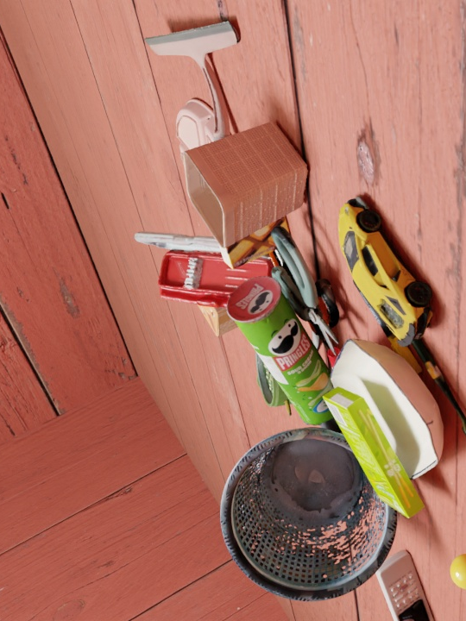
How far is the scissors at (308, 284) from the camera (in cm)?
94.7
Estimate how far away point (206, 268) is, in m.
1.060
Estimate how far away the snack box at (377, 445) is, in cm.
93.6
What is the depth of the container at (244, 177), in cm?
87.8
